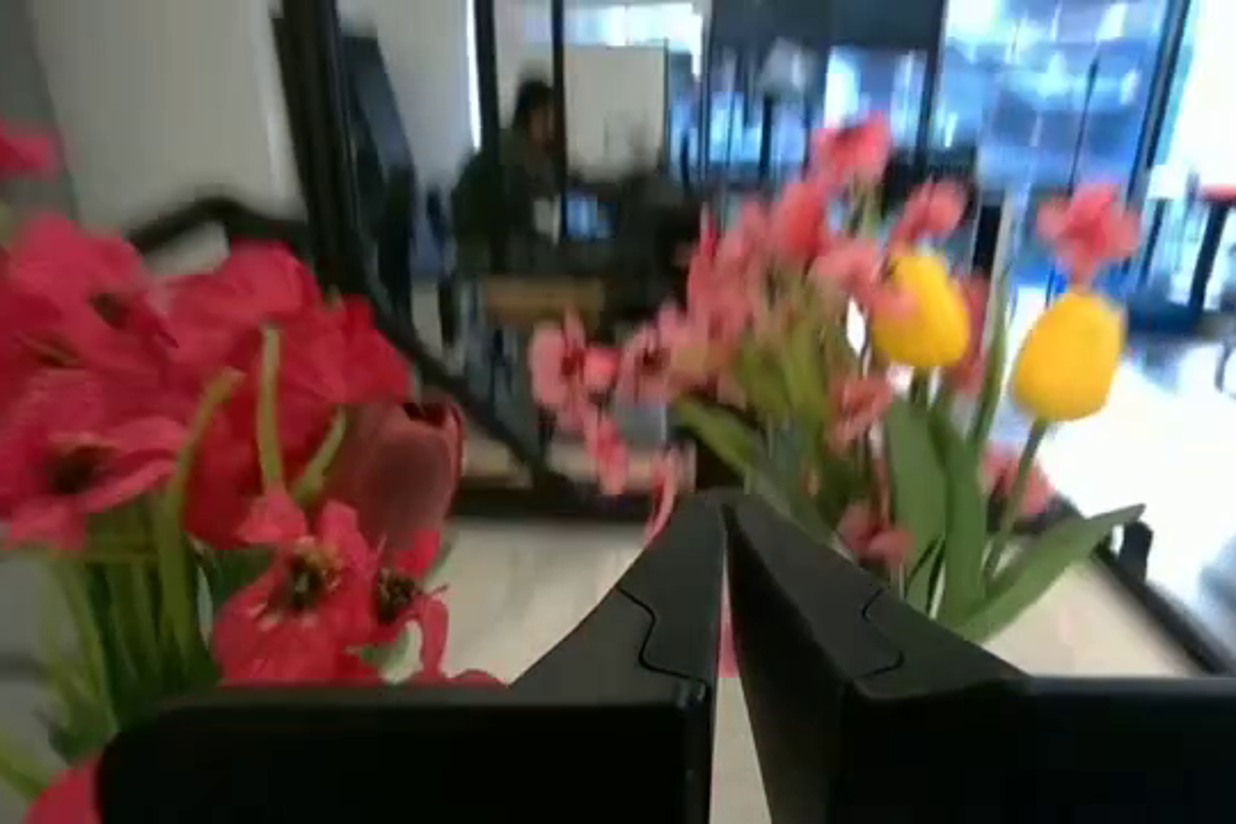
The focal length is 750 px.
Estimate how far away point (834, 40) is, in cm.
408.4
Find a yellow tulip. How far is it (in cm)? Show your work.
Pixel: (1070, 353)
Edges: (1048, 419), (1090, 293)
Apparent span = √((1090 − 1048)² + (419 − 293)²) = 133 px
Actual span ≈ 4.4 cm
Depth = focal length × actual span / apparent span = 750 × 4.4 / 133 = 24.8 cm
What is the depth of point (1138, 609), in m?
0.654
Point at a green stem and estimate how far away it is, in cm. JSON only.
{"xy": [1040, 424], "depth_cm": 26.0}
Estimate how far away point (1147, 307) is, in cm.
428.5
